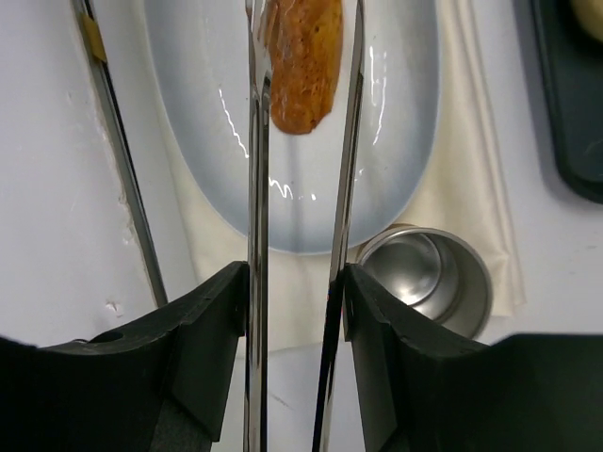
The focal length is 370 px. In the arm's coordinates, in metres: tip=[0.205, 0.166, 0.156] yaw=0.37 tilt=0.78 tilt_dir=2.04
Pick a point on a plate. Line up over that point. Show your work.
Plate: pixel (198, 37)
Spot straight below the gripper: (319, 235)
Gap right in the picture ≈ -0.093 m
Gap up in the picture ≈ 0.145 m
Picture right, in the arm's axes = (cos(yaw), sin(yaw)) = (cos(0.37), sin(0.37)) = (0.932, 0.362)
Picture up, in the arm's axes = (-sin(yaw), cos(yaw)) = (-0.362, 0.932)
Move = gap right × picture right + gap up × picture up = -0.093 × (0.932, 0.362) + 0.145 × (-0.362, 0.932) = (-0.139, 0.101) m
Goal = tip + move = (0.205, 0.166) + (-0.139, 0.101) = (0.066, 0.267) m
Distance to move = √((-0.139)² + 0.101²) = 0.172 m
Lined up already (within 0.02 m)? 0.172 ≥ 0.02, so no
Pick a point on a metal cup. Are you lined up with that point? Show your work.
Metal cup: pixel (430, 268)
Spot straight below the gripper: (319, 235)
Gap right in the picture ≈ 0.081 m
Gap up in the picture ≈ -0.027 m
Picture right, in the arm's axes = (cos(yaw), sin(yaw)) = (cos(0.37), sin(0.37)) = (0.932, 0.362)
Picture up, in the arm's axes = (-sin(yaw), cos(yaw)) = (-0.362, 0.932)
Move = gap right × picture right + gap up × picture up = 0.081 × (0.932, 0.362) + (-0.027) × (-0.362, 0.932) = (0.085, 0.004) m
Goal = tip + move = (0.205, 0.166) + (0.085, 0.004) = (0.290, 0.170) m
Distance to move = √(0.085² + 0.004²) = 0.085 m
Lined up (within 0.02 m)? 0.085 ≥ 0.02, so no
